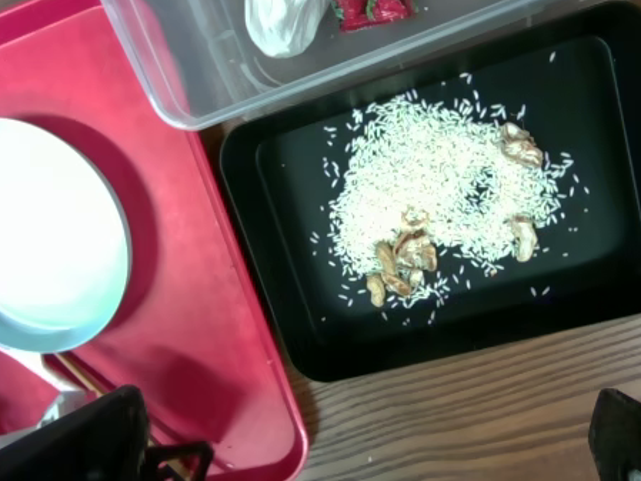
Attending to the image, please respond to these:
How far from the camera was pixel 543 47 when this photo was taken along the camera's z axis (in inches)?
11.12

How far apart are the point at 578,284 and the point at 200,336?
11.50 inches

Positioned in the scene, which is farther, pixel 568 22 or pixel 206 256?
pixel 206 256

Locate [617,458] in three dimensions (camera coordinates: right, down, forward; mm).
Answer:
(55, 40, 80)

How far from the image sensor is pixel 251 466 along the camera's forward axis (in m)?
0.403

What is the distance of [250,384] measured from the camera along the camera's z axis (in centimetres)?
38.5

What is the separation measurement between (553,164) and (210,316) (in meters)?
0.279

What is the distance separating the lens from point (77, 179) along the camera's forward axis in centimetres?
37.3

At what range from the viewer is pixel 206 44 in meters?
0.324

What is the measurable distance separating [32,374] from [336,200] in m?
0.315

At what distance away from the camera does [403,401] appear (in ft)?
1.182

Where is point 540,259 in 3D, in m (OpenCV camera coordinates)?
(0.155, 0.013, 0.312)

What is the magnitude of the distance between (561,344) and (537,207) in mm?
105

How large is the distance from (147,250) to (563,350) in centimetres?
32.6

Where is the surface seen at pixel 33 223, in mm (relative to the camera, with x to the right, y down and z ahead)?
(-227, -14, 392)

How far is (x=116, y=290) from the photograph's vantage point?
1.249 ft

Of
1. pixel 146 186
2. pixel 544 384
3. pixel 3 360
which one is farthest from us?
pixel 3 360

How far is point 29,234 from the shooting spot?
395 millimetres

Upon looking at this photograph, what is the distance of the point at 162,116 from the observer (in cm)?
24.0

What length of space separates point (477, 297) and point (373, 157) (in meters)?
0.126

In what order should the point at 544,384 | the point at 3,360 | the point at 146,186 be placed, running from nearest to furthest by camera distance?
the point at 544,384
the point at 146,186
the point at 3,360

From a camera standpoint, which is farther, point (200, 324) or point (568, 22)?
point (200, 324)
